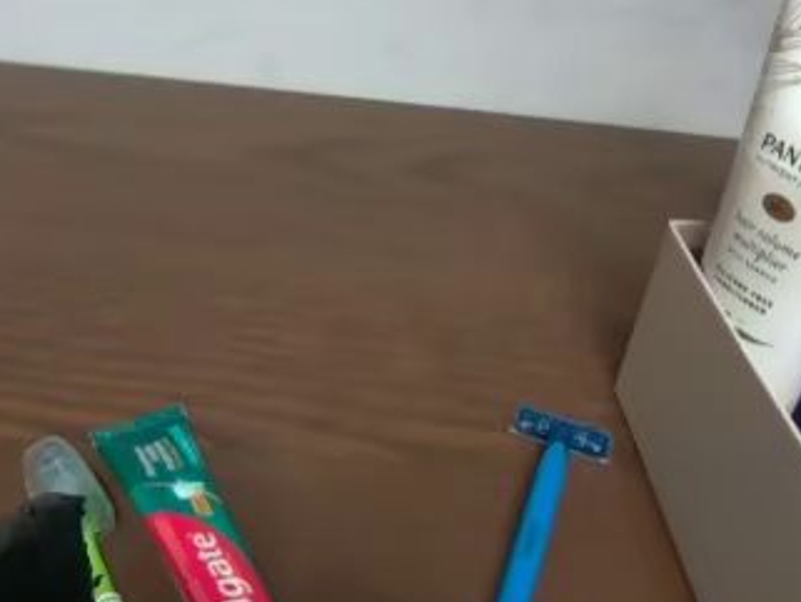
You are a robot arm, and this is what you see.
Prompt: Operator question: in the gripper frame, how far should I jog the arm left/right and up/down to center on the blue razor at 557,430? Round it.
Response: 4 centimeters to the right; 15 centimeters down

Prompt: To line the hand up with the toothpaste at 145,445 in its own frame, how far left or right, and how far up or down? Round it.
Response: 11 centimeters to the left; 12 centimeters down

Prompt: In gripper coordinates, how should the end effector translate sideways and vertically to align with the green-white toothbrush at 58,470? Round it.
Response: 13 centimeters to the left; 11 centimeters down

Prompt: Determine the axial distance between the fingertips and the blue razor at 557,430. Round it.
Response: ~20 centimeters

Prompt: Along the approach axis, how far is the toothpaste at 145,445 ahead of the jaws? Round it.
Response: ~16 centimeters

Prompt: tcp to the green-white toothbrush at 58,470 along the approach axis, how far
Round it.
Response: ~13 centimeters

